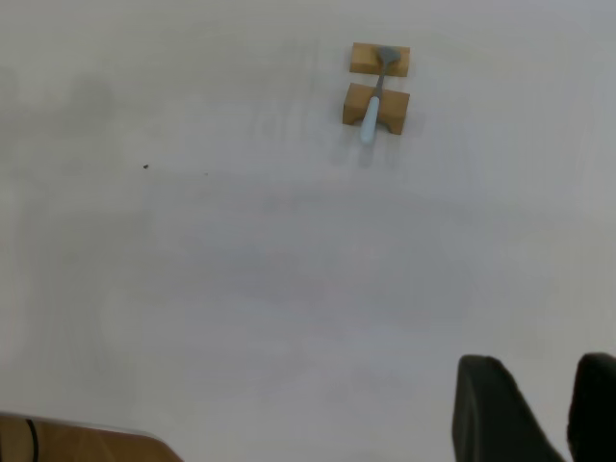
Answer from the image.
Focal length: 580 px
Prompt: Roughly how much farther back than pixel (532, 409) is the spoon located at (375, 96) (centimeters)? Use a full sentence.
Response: Relative to the camera, the spoon located at (375, 96) is deeper than pixel (532, 409) by 9.8 cm.

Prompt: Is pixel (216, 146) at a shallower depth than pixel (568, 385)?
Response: No.

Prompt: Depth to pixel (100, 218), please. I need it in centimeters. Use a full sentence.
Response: The photo places pixel (100, 218) at a depth of 53.0 cm.

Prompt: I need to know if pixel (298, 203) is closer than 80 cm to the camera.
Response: Yes.

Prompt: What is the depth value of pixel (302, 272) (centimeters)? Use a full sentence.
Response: Looking through the camera, pixel (302, 272) is about 50.8 cm away.

